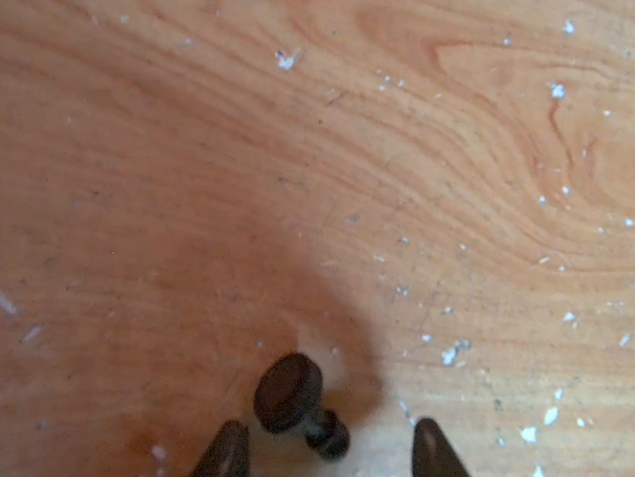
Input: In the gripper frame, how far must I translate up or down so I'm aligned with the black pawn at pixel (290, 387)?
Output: Moving 10 millimeters up aligns it.
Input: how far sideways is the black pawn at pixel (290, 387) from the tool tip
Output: From here, 8 millimeters to the left.
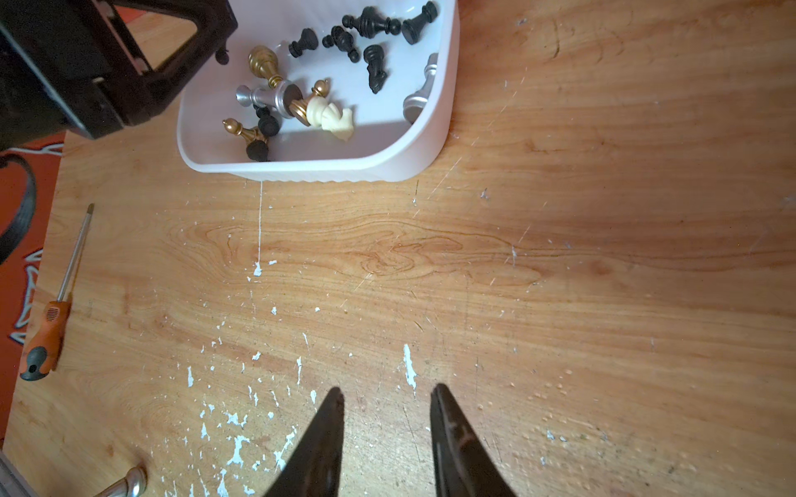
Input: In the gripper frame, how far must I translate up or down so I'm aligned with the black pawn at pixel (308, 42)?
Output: Moving 129 millimeters up aligns it.
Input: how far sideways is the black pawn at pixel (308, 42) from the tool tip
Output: From here, 82 millimeters to the left.
